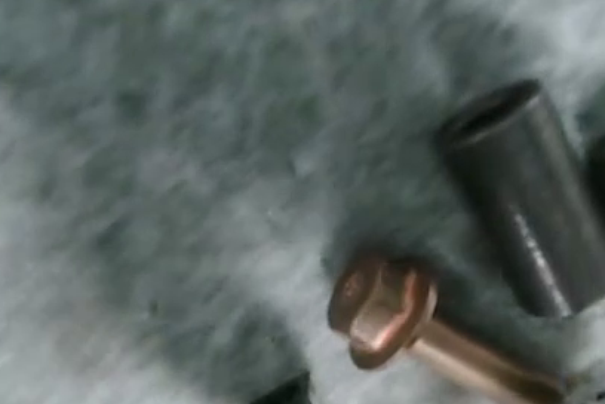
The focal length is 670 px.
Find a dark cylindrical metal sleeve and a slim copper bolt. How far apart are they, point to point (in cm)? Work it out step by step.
Dark cylindrical metal sleeve: at (506, 152), depth ≈ 10.0 cm
Slim copper bolt: at (381, 300), depth ≈ 10.8 cm
Gap in the image plane ≈ 2.9 cm
Depth gap = 10.8 - 10.0 = 0.8 cm
Total distance = √(gap in the image plane² + depth gap²) = √(2.9² + 0.8²) = 3.0 cm
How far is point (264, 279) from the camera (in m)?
0.113
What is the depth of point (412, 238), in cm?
11.5
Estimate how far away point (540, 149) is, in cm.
10.1
